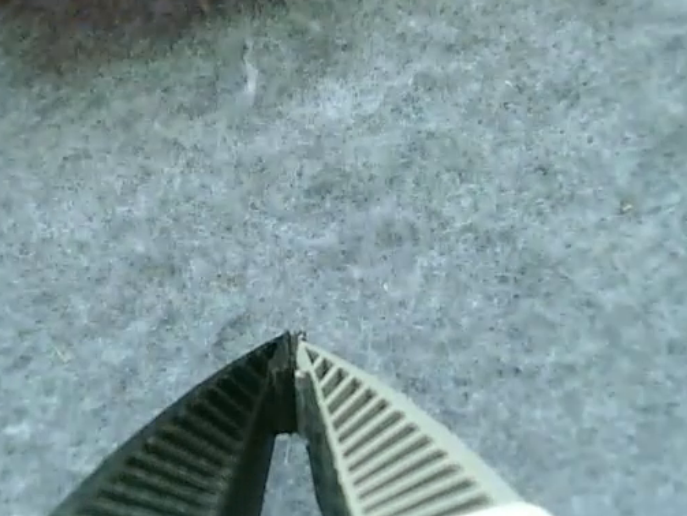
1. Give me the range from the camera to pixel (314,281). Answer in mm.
140 mm
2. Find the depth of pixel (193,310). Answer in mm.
143 mm
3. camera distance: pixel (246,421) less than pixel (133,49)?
yep
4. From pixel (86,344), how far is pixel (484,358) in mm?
92 mm
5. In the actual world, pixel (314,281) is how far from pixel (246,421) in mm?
44 mm
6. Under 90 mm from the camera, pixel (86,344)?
nope
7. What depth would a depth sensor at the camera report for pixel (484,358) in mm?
133 mm
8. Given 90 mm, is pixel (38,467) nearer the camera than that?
nope
